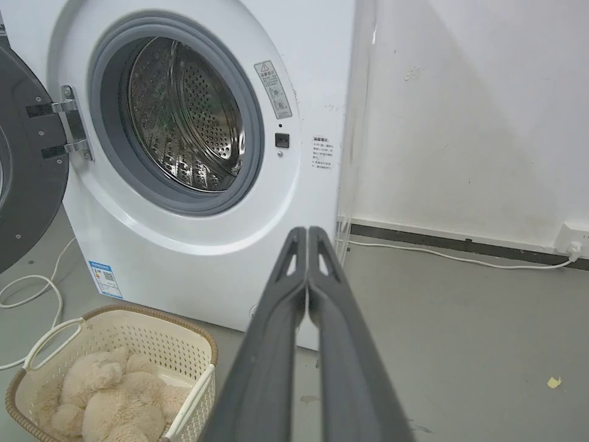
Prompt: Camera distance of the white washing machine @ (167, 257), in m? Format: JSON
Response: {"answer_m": 0.642}

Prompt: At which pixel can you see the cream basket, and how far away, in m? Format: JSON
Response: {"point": [198, 343], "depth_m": 0.561}

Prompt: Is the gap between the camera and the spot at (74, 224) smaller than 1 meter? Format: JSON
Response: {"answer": true}

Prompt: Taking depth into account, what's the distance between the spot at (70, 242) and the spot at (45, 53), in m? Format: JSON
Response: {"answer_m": 0.755}

